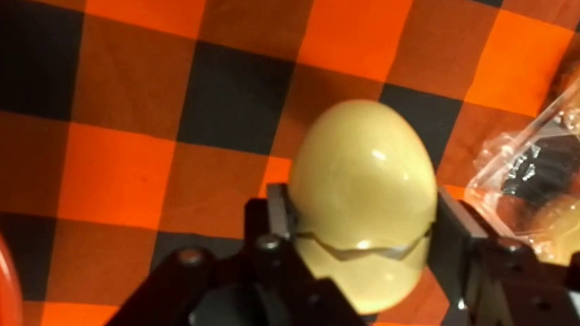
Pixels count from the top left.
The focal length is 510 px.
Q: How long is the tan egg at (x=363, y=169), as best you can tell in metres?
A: approx. 0.066 m
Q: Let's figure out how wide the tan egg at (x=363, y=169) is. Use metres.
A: approx. 0.042 m
